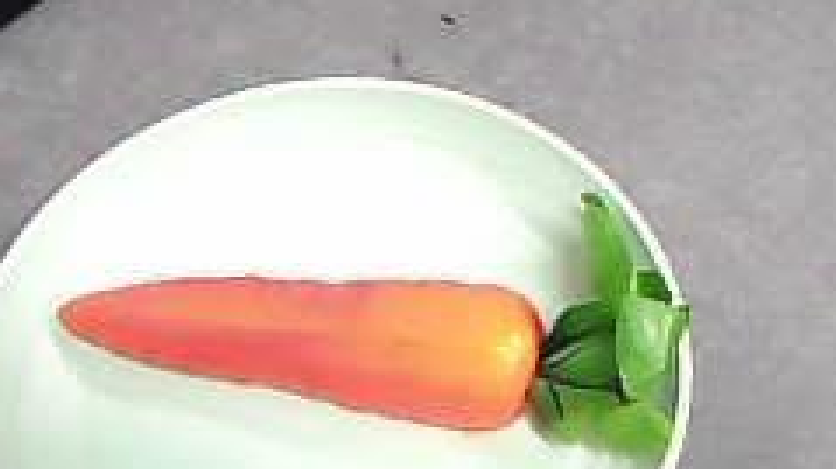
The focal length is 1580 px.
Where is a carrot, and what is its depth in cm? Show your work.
Location: (435, 355)
Edge pixels: (61, 310), (537, 363)
Apparent span = sqrt((537 - 61)^2 + (363 - 310)^2) = 479 px
True span ≈ 13.9 cm
Depth = focal length * true span / apparent span = 1580 * 13.9 / 479 = 45.8 cm
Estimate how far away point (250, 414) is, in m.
0.461
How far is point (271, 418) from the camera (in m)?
0.460
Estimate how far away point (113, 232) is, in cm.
47.2
